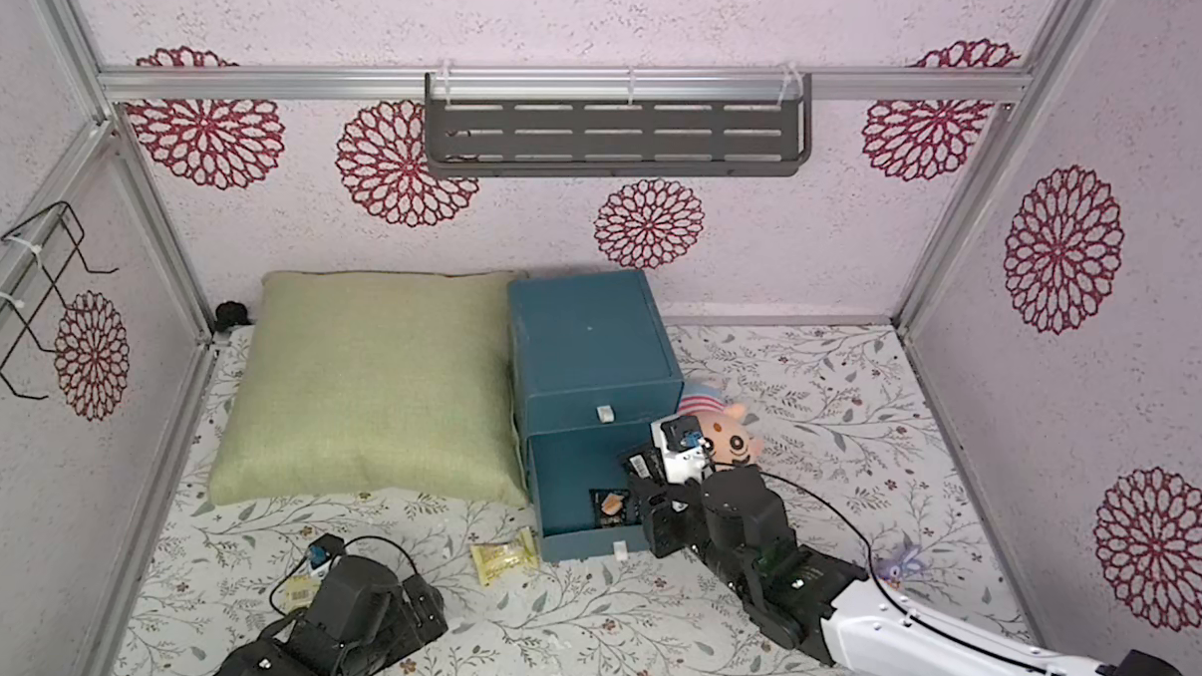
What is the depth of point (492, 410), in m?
1.00
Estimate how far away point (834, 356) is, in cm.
120.1
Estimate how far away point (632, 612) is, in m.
0.92
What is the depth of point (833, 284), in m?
1.25
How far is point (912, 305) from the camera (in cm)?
124.3
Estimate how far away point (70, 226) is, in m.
0.87
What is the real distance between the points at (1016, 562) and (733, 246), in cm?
60.3
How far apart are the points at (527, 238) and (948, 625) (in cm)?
81.7
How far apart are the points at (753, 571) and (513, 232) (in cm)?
69.2
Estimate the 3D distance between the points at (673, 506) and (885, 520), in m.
0.43
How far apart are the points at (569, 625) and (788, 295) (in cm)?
69.5
